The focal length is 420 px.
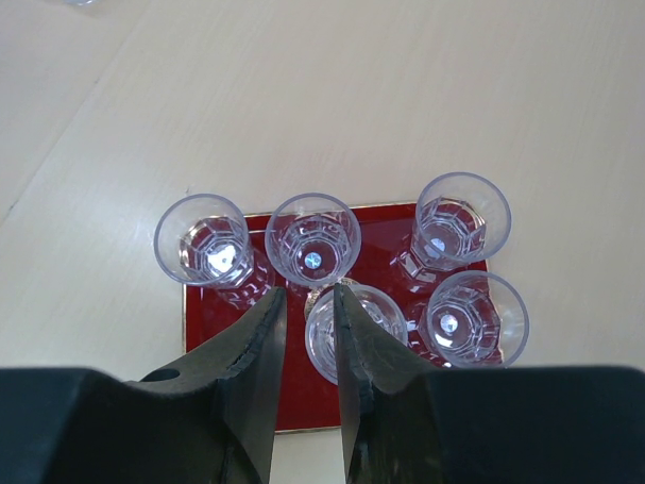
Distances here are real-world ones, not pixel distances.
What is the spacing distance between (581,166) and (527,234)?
84 mm

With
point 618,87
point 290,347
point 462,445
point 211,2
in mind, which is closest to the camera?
point 462,445

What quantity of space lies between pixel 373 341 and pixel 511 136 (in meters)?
0.345

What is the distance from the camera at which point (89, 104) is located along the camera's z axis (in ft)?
1.294

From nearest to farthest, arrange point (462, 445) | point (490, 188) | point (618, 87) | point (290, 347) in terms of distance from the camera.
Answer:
point (462, 445), point (490, 188), point (290, 347), point (618, 87)

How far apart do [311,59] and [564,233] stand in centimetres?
27.7

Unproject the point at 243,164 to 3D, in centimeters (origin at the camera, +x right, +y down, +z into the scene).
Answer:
(-7.0, -6.9, 37.4)

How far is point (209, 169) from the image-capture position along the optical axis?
0.374m

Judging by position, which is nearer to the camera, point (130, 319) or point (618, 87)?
point (130, 319)

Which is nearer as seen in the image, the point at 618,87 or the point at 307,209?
the point at 307,209

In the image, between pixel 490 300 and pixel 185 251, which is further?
pixel 185 251

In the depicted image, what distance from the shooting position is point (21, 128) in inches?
15.33

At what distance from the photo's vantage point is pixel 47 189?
1.222 feet

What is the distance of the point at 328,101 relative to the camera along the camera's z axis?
38.9 centimetres

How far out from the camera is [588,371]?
3.4 centimetres

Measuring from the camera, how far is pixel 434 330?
327 millimetres

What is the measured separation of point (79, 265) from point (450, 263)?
0.301m

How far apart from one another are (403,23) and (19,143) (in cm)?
38.2

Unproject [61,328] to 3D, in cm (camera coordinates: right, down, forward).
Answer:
(-21.3, 7.0, 33.9)

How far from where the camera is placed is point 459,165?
0.369m

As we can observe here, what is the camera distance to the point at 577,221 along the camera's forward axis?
0.352 metres

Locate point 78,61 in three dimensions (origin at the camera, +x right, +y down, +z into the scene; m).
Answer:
(-0.240, -0.177, 0.408)

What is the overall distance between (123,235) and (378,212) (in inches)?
8.60
